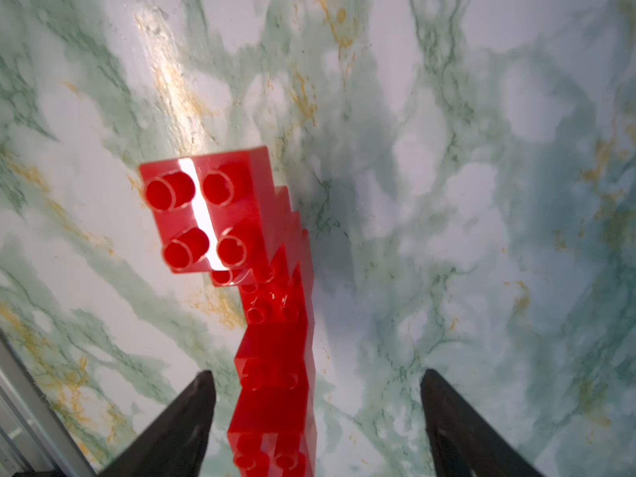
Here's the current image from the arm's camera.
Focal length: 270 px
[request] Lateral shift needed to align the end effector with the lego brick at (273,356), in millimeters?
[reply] Left: 16mm.
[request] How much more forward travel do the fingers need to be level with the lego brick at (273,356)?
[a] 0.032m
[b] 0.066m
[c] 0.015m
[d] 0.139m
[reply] [c]
